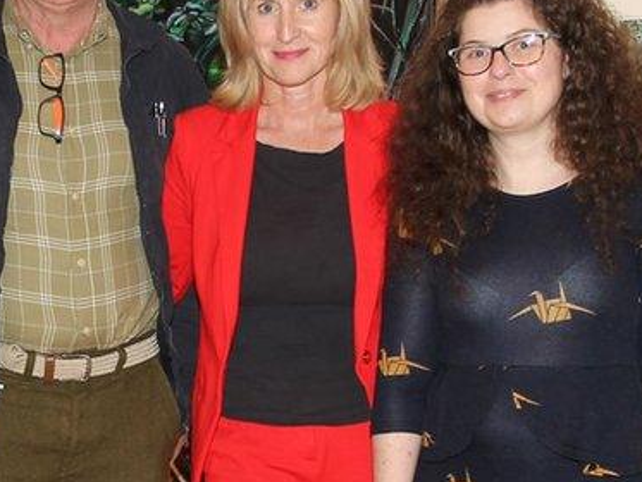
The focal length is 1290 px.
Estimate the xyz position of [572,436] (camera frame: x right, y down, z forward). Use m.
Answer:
(0.36, 0.28, 1.94)

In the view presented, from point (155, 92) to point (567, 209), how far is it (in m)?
0.92

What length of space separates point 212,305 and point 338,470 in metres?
0.35

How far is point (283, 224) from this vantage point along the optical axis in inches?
87.2

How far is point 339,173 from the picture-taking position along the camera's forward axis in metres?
2.25

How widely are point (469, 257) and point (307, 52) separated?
1.74 feet

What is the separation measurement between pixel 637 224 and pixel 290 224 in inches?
22.1

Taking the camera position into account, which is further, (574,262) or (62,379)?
(62,379)

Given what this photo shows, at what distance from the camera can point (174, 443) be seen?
8.31 ft

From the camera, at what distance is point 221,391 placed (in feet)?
7.20

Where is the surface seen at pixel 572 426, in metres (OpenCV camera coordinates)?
(0.36, 0.27, 1.94)

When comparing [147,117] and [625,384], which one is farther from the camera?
[147,117]

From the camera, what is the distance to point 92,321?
2.38 meters

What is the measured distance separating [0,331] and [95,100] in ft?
1.59

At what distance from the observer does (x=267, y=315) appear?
2.21 m

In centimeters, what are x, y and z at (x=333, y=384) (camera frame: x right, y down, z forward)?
(2, 24, 218)

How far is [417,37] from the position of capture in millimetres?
3065

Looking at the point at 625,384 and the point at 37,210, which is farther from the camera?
the point at 37,210

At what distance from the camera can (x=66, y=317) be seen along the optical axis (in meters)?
2.37

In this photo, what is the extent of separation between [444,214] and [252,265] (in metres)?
0.36

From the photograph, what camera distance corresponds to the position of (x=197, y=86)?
2656 millimetres
